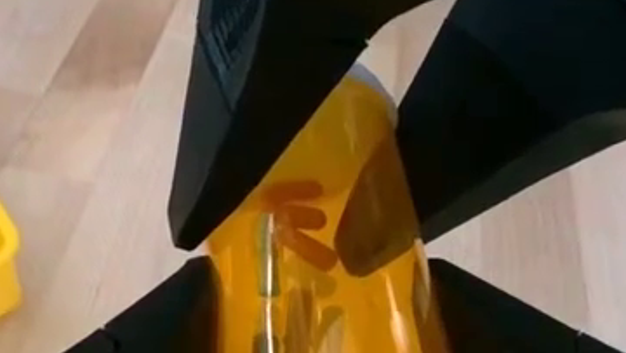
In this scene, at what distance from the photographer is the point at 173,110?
0.297 metres

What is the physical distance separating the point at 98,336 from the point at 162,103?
0.800 feet

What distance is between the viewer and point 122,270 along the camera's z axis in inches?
9.48

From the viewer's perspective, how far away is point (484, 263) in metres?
0.271

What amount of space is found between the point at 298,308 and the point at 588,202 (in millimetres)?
259

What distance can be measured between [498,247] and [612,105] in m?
0.189

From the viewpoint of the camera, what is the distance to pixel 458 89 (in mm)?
115

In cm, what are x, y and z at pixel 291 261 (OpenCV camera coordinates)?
(-0.4, 1.4, 8.9)

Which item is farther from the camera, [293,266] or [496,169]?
[496,169]

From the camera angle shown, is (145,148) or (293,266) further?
(145,148)

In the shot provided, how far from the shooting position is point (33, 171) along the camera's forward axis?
263 millimetres

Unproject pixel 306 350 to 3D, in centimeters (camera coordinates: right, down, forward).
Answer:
(-0.1, 2.5, 8.2)

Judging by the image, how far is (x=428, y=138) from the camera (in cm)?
11.8

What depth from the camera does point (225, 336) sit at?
3.52 inches

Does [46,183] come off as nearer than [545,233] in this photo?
Yes

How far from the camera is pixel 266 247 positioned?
3.59 inches

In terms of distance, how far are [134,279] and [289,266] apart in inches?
6.74
